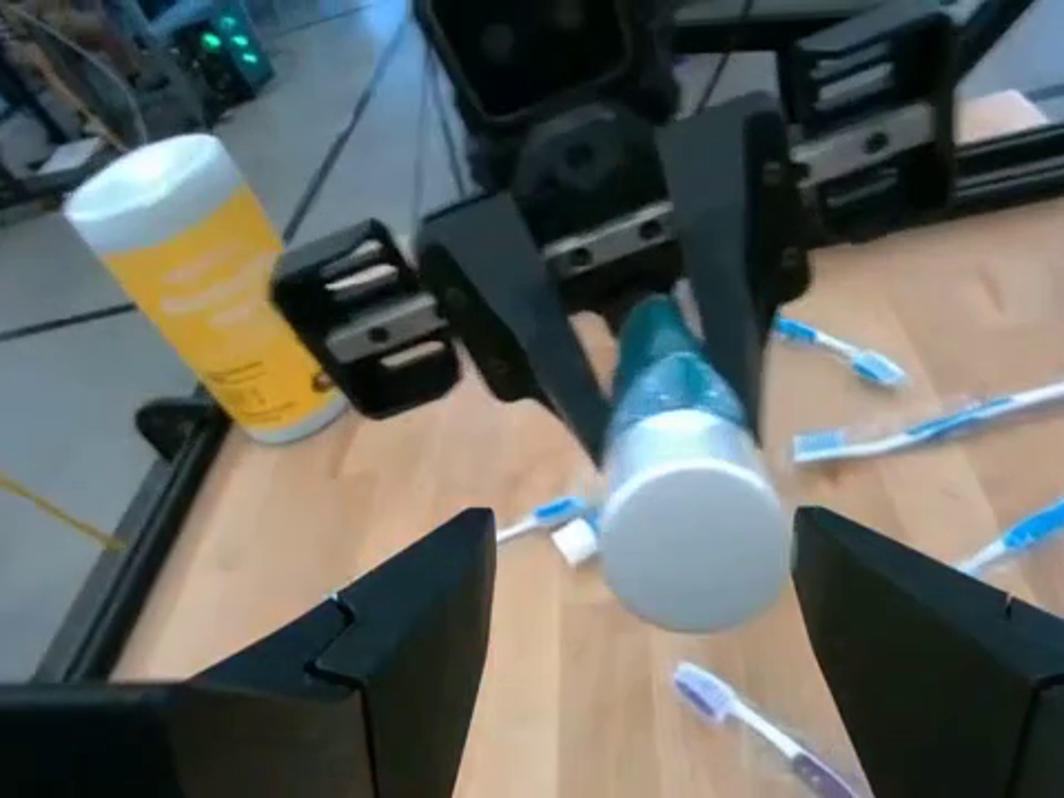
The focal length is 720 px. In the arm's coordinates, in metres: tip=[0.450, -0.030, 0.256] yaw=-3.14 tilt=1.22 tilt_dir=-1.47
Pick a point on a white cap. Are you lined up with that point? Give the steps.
White cap: pixel (690, 522)
Going straight down, the gripper lands at: (639, 531)
Offset right in the picture ≈ 0.009 m
Offset up in the picture ≈ -0.016 m
Picture right, in the arm's axes = (cos(yaw), sin(yaw)) = (cos(-3.14), sin(-3.14)) = (-1.000, -0.002)
Picture up, in the arm's axes = (-sin(yaw), cos(yaw)) = (0.002, -1.000)
Move = offset right × picture right + offset up × picture up = 0.009 × (-1.000, -0.002) + (-0.016) × (0.002, -1.000) = (-0.009, 0.016) m
New position = tip + move = (0.450, -0.030) + (-0.009, 0.016) = (0.441, -0.014) m
Length of the move = √((-0.009)² + 0.016²) = 0.018 m
Lined up (within 0.02 m)? 0.018 < 0.02, so yes
